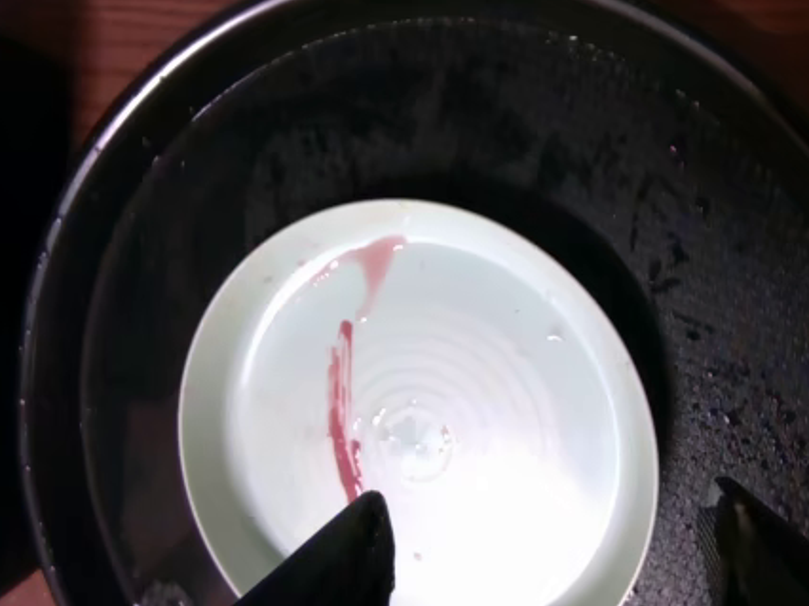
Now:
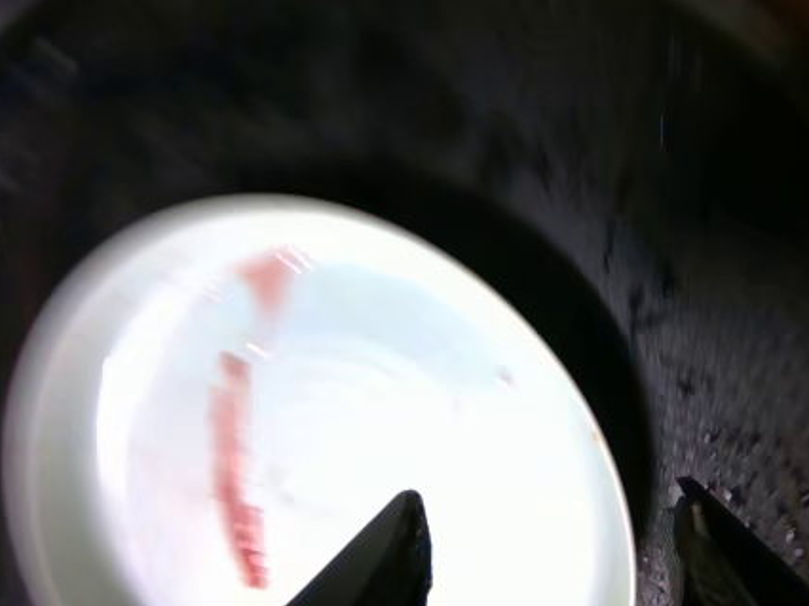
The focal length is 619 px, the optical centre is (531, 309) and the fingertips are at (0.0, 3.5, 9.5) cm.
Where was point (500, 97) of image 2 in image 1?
[553, 123]
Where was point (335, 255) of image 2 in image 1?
[429, 241]
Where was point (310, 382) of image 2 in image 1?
[404, 340]
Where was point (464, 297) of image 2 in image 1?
[528, 267]
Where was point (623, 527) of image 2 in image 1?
[648, 442]
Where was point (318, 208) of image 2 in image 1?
[420, 206]
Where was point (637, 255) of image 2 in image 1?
[654, 235]
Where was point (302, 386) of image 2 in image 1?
[397, 343]
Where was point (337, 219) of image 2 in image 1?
[434, 214]
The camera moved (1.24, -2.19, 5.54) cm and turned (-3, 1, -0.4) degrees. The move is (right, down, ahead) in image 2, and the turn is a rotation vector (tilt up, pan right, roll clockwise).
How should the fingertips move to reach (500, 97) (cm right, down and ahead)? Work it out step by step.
Same point in image 1: (553, 123)
Lens distortion: small
Without the rotation = (553, 123) rotated by (3, -1, 0.4) degrees = (544, 87)
Parallax in x = 544 - 500 = 44 px
Pixels from centre = 544 - 531 = 13 px
Depth = (focal length · move right - pixels from centre · move ahead) / parallax = (619 · 1.24 - 13 · 5.54) / 44 = (767.56 - 72.02) / 44 = 695.54 / 44 = 15.8 cm
Right of the camera = (x - centre x) · depth / focal length = (500 - 531) · 15.8 / 619 = -0.8 cm
Down from the camera = (y - centre y) · depth / focal length = (97 - 309) · 15.8 / 619 = -5.4 cm
Offset = (right, down, depth) - fingertips = (-0.8, -5.4, 15.8) - (0.0, 3.5, 9.5) = (-0.8, -8.9, 6.3) cm
Between the fingers? no
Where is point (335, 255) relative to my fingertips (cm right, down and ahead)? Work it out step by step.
Same point in image 1: (429, 241)
Lens distortion: small
Without the rotation = (429, 241) rotated by (3, -1, 0.4) degrees = (418, 207)
Parallax in x = 418 - 335 = 83 px
Pixels from centre = 418 - 531 = -113 px
Depth = (focal length · move right - pixels from centre · move ahead) / parallax = (619 · 1.24 - (-113) · 5.54) / 83 = (767.56 - (-626.02)) / 83 = 1393.58 / 83 = 16.8 cm
Right of the camera = (x - centre x) · depth / focal length = (335 - 531) · 16.8 / 619 = -5.3 cm
Down from the camera = (y - centre y) · depth / focal length = (255 - 309) · 16.8 / 619 = -1.5 cm
Offset = (right, down, depth) - fingertips = (-5.3, -1.5, 16.8) - (0.0, 3.5, 9.5) = (-5.3, -5.0, 7.3) cm
Between the fingers? no
